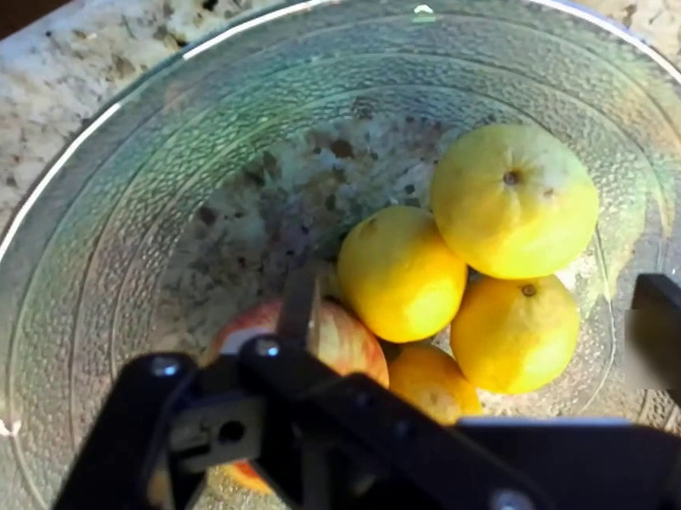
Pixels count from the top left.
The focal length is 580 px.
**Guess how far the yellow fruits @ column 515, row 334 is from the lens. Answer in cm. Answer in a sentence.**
The yellow fruits @ column 515, row 334 sits 24.6 centimetres from the camera.

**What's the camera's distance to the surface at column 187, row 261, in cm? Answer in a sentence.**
The depth of the surface at column 187, row 261 is 27.7 centimetres.

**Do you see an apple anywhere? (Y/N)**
Y

